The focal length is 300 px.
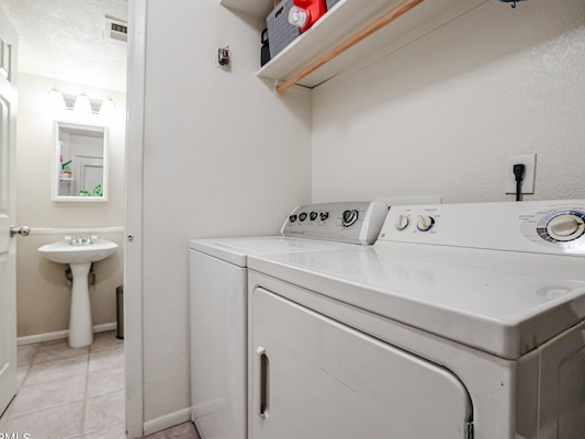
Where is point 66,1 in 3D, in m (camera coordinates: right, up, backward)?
(-1.29, 1.25, -1.82)

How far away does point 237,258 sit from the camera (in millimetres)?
948

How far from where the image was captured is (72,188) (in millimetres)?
2656

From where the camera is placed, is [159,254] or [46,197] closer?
[159,254]

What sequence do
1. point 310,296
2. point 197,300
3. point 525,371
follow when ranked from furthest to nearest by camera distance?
point 197,300, point 310,296, point 525,371

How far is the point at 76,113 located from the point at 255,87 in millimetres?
1923

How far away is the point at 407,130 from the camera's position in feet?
4.34

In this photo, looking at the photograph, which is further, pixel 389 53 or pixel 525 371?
pixel 389 53

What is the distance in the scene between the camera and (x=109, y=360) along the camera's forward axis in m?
2.17

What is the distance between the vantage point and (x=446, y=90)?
118 cm

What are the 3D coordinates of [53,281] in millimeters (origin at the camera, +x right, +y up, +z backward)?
(-1960, -513, -2561)

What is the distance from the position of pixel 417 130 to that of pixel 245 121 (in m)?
0.90

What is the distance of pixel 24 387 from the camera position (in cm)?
181

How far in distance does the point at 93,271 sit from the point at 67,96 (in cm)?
152

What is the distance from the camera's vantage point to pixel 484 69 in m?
1.06

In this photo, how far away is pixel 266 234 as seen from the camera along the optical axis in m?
1.74

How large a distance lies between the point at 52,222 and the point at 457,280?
308 cm

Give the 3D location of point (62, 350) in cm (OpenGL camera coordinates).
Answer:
(-173, -99, -234)

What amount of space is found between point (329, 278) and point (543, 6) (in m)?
1.09

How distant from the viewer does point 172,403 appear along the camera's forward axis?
1.48 metres

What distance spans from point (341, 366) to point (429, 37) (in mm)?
1313

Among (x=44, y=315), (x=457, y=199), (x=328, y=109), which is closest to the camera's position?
(x=457, y=199)

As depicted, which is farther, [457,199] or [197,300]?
[197,300]
